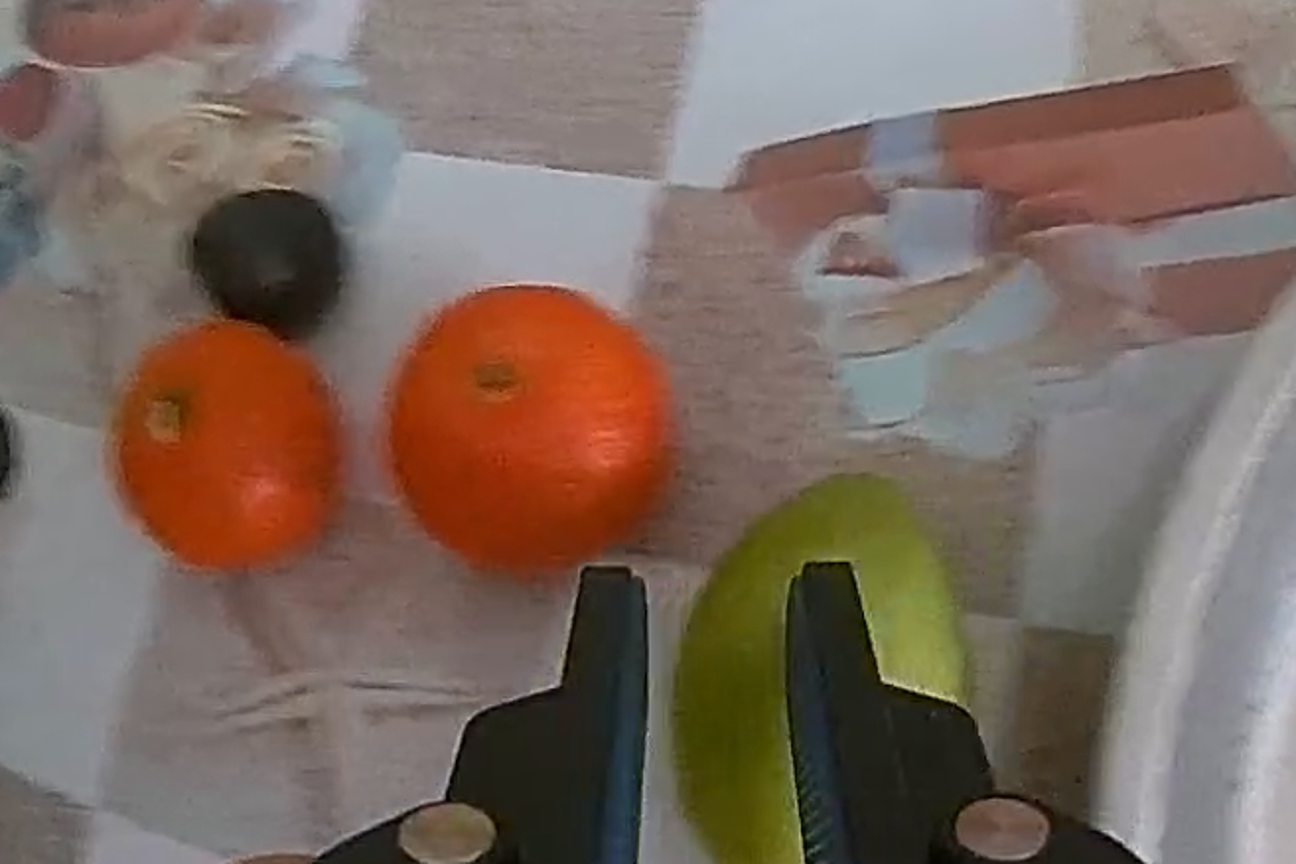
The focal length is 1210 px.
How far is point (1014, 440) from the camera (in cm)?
17.6
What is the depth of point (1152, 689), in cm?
12.8
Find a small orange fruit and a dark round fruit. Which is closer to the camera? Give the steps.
Small orange fruit: pixel (523, 411), depth ≈ 15.3 cm
Dark round fruit: pixel (261, 249), depth ≈ 18.4 cm
Compare the depths: 15.3 < 18.4
Closer to the camera: small orange fruit
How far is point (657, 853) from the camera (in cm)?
15.7
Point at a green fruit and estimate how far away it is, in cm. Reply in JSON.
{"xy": [730, 722], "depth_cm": 13.5}
